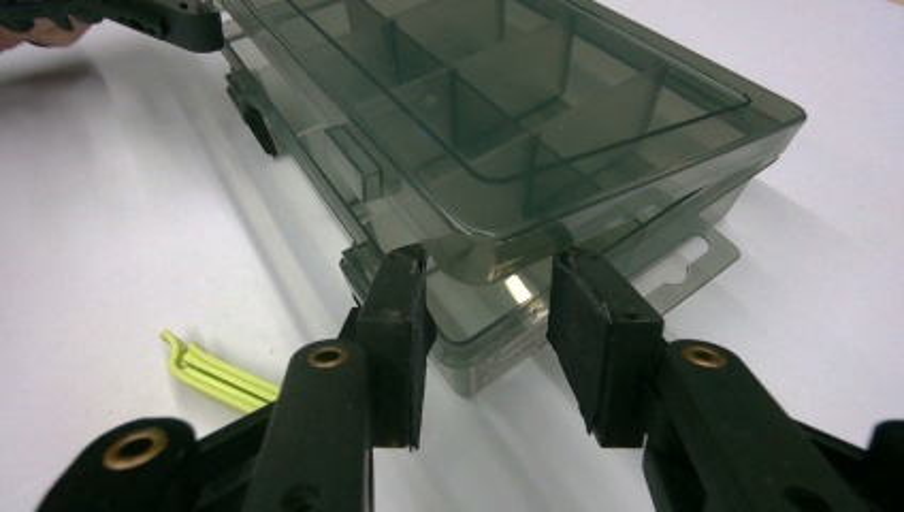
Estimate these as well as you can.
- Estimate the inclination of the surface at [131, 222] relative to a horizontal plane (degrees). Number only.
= 0
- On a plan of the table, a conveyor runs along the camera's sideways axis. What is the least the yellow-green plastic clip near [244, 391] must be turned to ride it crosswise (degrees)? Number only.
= 59
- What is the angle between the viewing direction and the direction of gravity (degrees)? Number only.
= 36
